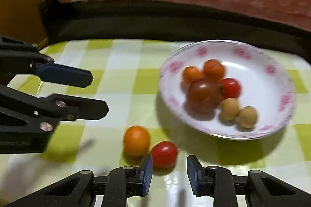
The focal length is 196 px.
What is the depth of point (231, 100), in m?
0.222
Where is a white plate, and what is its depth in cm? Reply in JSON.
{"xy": [265, 87], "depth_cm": 25.7}
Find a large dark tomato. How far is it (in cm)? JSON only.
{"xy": [202, 92], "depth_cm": 21.7}
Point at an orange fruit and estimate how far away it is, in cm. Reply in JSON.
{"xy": [136, 141], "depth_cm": 20.0}
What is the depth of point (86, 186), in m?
0.075
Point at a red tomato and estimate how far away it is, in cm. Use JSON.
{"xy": [163, 154], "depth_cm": 19.2}
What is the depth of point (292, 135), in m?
0.216
